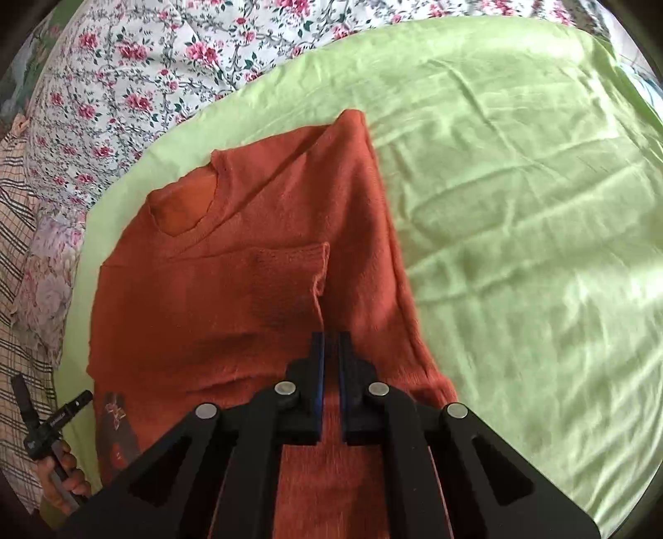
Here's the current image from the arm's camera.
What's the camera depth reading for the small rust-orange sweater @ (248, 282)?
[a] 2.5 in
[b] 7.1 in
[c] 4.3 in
b
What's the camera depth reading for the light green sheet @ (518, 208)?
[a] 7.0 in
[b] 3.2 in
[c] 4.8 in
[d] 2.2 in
c
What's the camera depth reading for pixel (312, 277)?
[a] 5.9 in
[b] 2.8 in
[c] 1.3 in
a
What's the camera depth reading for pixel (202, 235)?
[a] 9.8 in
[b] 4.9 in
a
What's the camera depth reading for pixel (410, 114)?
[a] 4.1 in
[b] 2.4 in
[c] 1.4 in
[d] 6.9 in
d
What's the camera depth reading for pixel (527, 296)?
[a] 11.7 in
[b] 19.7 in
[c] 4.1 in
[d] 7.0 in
c
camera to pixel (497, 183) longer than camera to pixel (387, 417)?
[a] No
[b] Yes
b
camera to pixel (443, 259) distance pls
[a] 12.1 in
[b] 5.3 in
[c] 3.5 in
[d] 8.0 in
b
